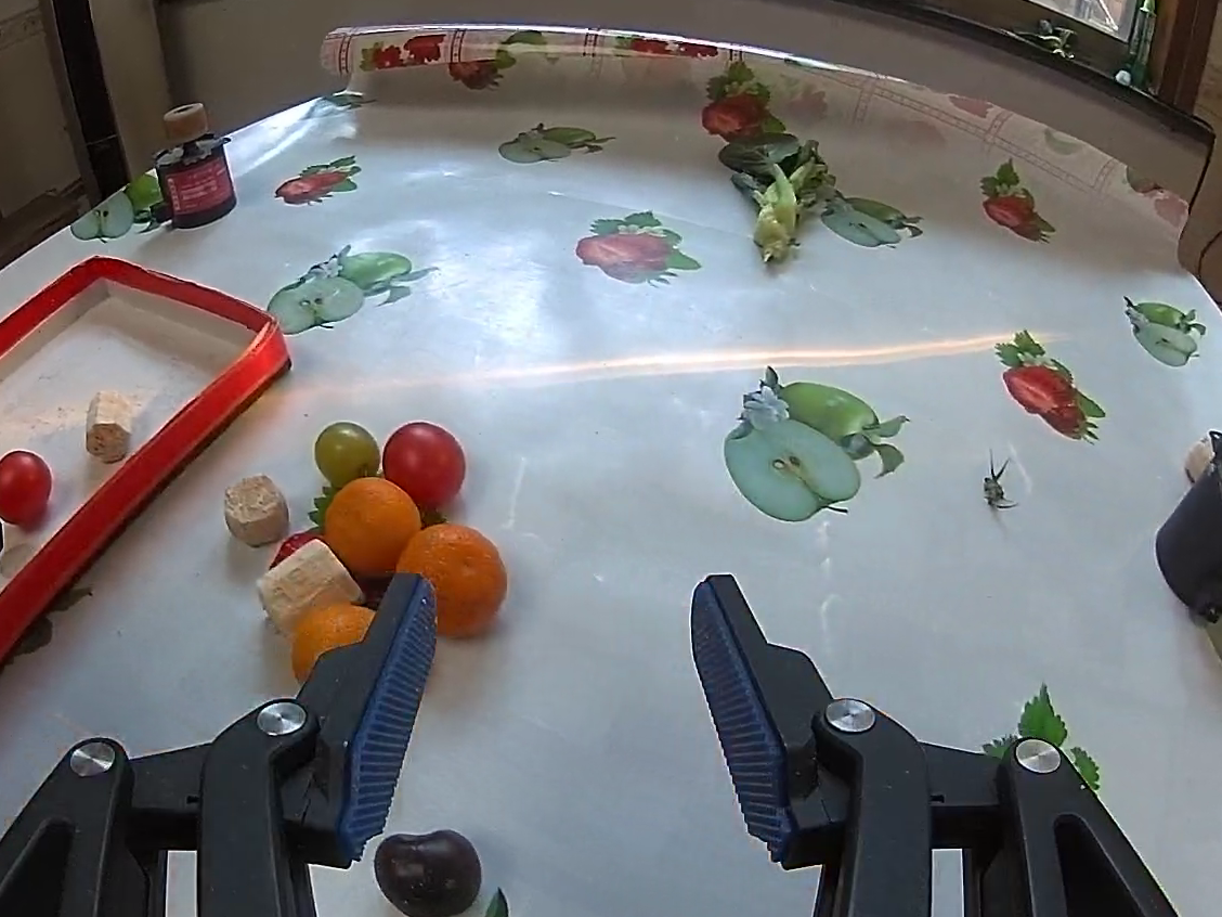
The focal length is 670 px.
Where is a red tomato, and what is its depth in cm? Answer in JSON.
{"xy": [424, 461], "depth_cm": 23.9}
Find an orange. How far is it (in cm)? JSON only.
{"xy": [466, 569], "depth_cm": 20.3}
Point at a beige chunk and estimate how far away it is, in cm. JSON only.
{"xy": [310, 579], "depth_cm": 20.2}
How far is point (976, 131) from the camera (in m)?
0.471
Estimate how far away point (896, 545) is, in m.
0.240
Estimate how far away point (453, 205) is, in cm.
44.7
